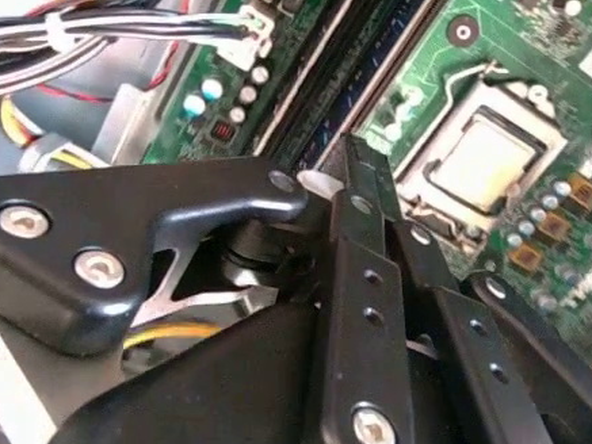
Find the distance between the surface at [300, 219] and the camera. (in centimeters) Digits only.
11.7
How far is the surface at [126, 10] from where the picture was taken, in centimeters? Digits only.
14.8
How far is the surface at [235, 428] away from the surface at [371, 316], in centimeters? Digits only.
3.0
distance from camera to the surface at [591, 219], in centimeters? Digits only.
23.0
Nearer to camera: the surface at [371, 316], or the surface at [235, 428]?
surface at [235, 428]
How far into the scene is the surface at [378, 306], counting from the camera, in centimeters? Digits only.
8.8
